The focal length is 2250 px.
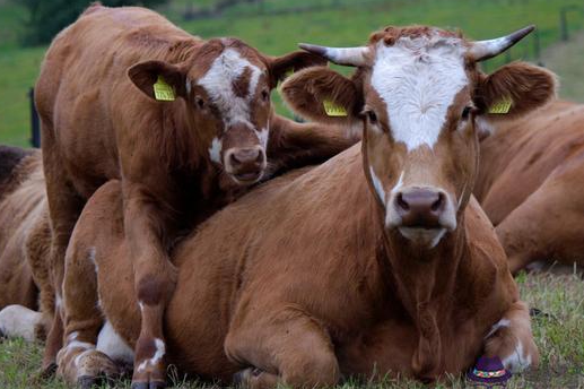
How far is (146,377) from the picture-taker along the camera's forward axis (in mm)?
11265

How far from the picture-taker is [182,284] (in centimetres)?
1227

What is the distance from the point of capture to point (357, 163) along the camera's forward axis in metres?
11.5

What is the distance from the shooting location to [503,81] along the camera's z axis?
10316 mm

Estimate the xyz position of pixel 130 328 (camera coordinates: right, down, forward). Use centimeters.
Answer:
(-92, 76, 1281)

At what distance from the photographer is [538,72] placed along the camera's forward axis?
1039 centimetres

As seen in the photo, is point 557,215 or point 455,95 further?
point 557,215

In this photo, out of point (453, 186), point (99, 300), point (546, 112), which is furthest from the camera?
point (546, 112)

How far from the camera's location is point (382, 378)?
10.1 meters

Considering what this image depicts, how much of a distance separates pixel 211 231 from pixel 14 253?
6675 mm

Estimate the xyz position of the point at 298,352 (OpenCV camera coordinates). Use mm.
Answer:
(30, 705, 10091)

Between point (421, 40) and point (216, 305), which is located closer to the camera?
point (421, 40)

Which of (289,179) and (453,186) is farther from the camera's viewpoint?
(289,179)

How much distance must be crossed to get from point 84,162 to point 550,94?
14.2ft

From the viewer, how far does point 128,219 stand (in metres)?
12.4

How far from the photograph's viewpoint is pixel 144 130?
500 inches

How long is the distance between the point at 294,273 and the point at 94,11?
5899mm

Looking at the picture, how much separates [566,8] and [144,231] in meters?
66.3

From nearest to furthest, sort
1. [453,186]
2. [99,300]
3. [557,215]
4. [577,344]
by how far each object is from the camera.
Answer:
[453,186] → [577,344] → [99,300] → [557,215]

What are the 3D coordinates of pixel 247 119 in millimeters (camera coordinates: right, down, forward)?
(-238, -405, 12170)

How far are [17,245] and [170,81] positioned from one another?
6.75 meters

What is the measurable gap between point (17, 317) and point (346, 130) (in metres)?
6.89

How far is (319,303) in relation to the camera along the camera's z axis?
34.4ft
